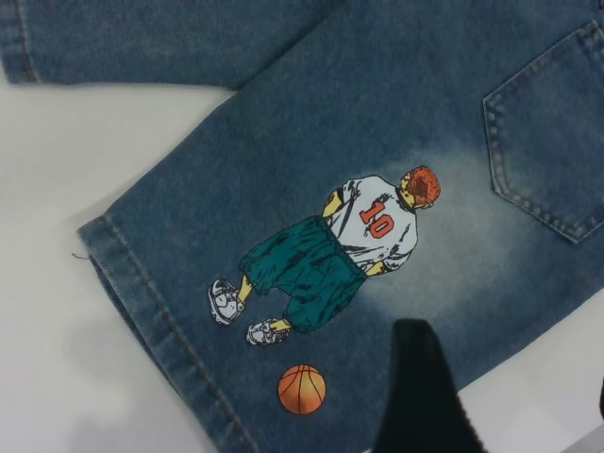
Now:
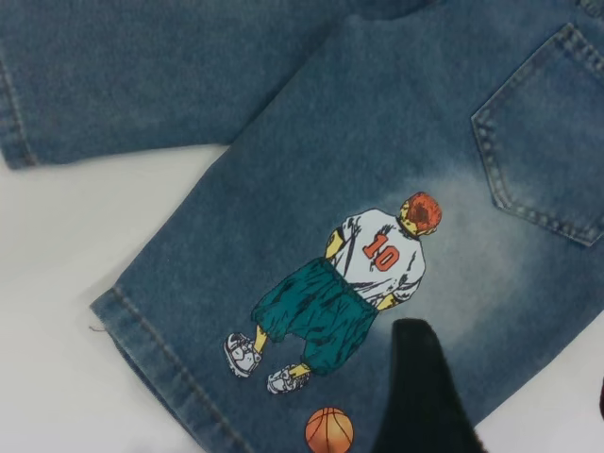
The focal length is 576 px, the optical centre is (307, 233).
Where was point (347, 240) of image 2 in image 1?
[346, 202]
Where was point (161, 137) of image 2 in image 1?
[171, 70]
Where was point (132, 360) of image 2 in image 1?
[114, 291]
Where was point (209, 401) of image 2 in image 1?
[187, 343]
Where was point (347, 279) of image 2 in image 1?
[341, 241]
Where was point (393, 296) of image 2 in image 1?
[382, 264]
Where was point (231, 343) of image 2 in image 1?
[216, 289]
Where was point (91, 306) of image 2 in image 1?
[78, 230]
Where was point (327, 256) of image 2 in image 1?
[324, 215]
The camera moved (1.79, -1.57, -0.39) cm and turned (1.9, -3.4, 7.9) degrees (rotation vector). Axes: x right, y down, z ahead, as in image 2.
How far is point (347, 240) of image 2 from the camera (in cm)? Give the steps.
In image 1: (346, 202)
Lens distortion: small
Corrected for the turn = (346, 202) rotated by (-1.9, 3.4, -7.9) degrees = (377, 214)
Parallax in x = 377 − 347 = 30 px
Pixels from centre = 377 − 307 = 70 px
Depth = (focal length × move right − pixels from centre × move ahead) / parallax = (576 × 1.79 − 70 × (-0.39)) / 30 = (1031.04 − (-27.3)) / 30 = 1058.34 / 30 = 35.3 cm
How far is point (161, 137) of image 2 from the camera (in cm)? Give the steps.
In image 1: (171, 70)
Lens distortion: small
Corrected for the turn = (171, 70) rotated by (-1.9, 3.4, -7.9) degrees = (188, 110)
Parallax in x = 188 − 161 = 27 px
Pixels from centre = 188 − 307 = -119 px
Depth = (focal length × move right − pixels from centre × move ahead) / parallax = (576 × 1.79 − (-119) × (-0.39)) / 27 = (1031.04 − 46.41) / 27 = 984.63 / 27 = 36.5 cm
